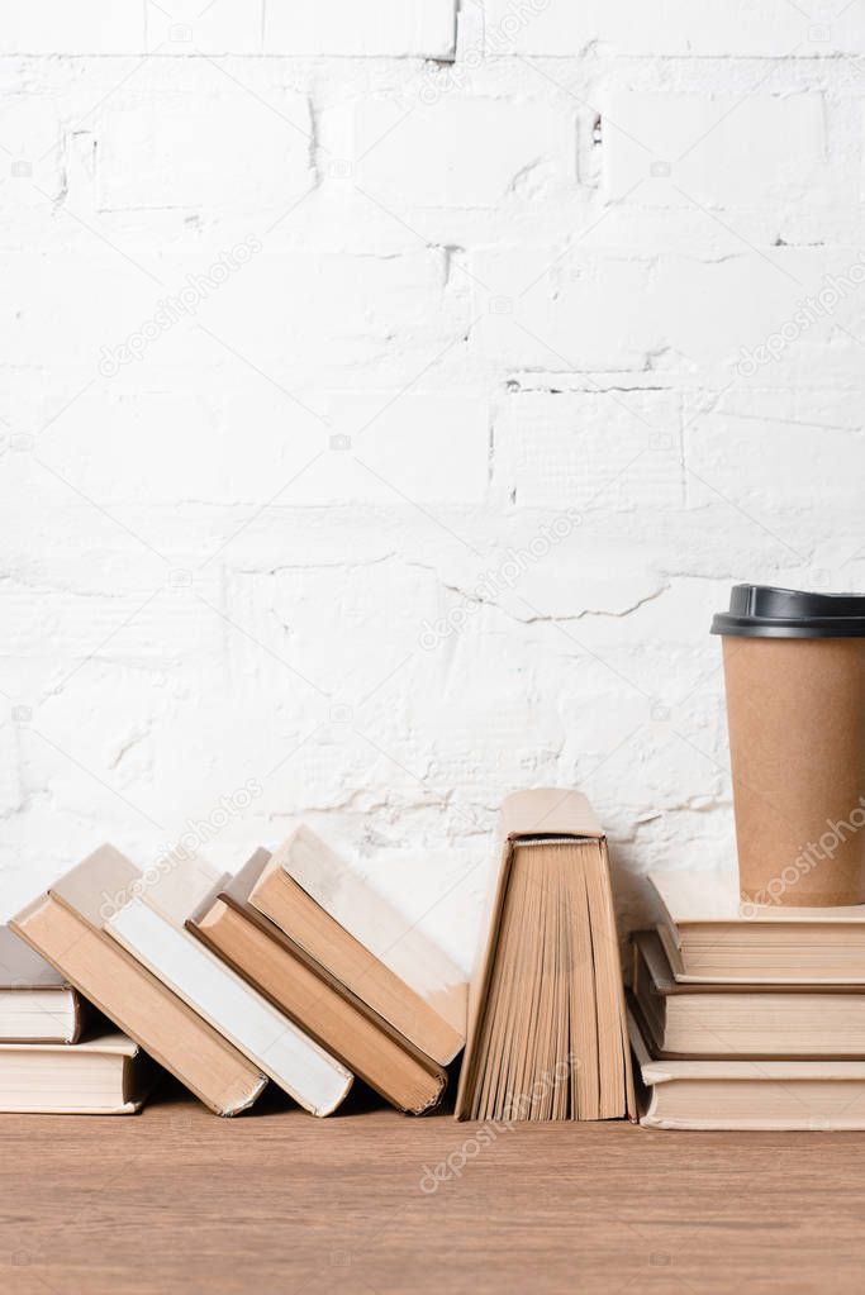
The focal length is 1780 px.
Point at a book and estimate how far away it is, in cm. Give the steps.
Position in the image: (550, 974)
Edge pixels: (543, 1119), (555, 790)
Span in the image = √((555 - 543)² + (1119 - 790)²) = 329 px
Real span ≈ 14.8 cm
Distance from the camera = focal length · real span / span in the image = 1780 · 14.8 / 329 = 80.1 cm
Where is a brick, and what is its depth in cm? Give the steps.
Position in the image: (711, 148)
Edge pixels: (604, 148), (822, 148)
Span in the image = 822 - 604 = 218 px
Real span ≈ 11.6 cm
Distance from the camera = focal length · real span / span in the image = 1780 · 11.6 / 218 = 94.7 cm
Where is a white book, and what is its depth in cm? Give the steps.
Position in the image: (224, 990)
Edge pixels: (136, 896), (333, 1109)
Span in the image = √((333 - 136)² + (1109 - 896)²) = 290 px
Real span ≈ 13.0 cm
Distance from the camera = focal length · real span / span in the image = 1780 · 13.0 / 290 = 79.8 cm
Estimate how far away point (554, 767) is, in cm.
94.7
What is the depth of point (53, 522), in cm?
94.9
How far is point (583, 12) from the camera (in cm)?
94.7
